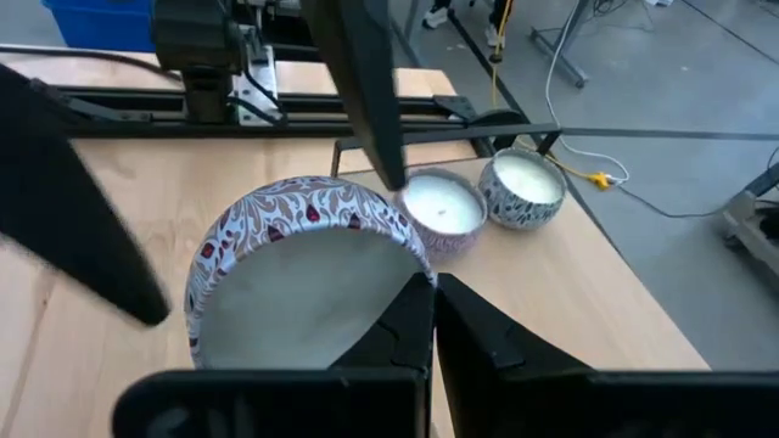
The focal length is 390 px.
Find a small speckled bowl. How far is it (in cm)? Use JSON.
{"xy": [520, 213], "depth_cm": 27.4}
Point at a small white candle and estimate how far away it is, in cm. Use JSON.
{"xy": [442, 205], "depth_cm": 25.3}
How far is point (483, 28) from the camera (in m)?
2.930
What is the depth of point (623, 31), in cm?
354.8
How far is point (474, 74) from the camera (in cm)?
249.6
